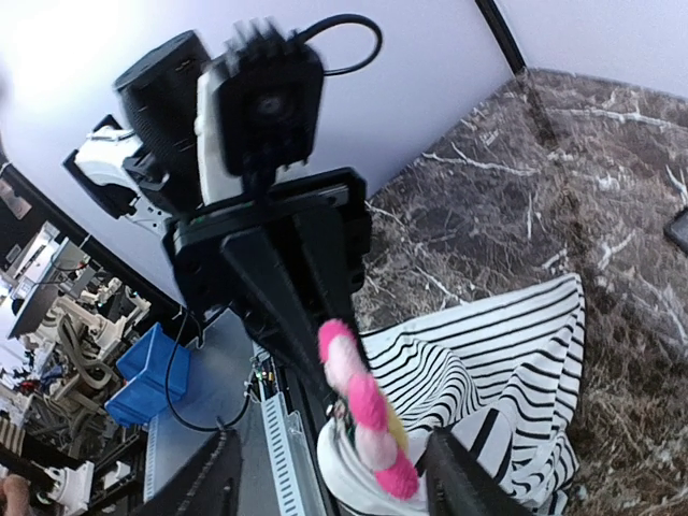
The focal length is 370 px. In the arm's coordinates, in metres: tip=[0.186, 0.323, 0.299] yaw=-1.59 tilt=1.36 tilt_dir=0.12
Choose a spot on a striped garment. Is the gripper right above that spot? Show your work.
Striped garment: pixel (488, 370)
Spot straight below the gripper: (353, 454)
Error right in the image ≈ 0.012 m
Error up in the image ≈ 0.164 m
Image right, in the arm's axes = (cos(yaw), sin(yaw)) = (cos(-1.59), sin(-1.59)) = (-0.019, -1.000)
Image up, in the arm's axes = (-sin(yaw), cos(yaw)) = (1.000, -0.019)
Move = error right · image right + error up · image up = 0.012 · (-0.019, -1.000) + 0.164 · (1.000, -0.019) = (0.164, -0.015) m
Goal = tip + move = (0.186, 0.323) + (0.164, -0.015) = (0.350, 0.308) m
Distance to move = √(0.164² + (-0.015)²) = 0.165 m
Lined up (within 0.02 m)? 0.165 ≥ 0.02, so no
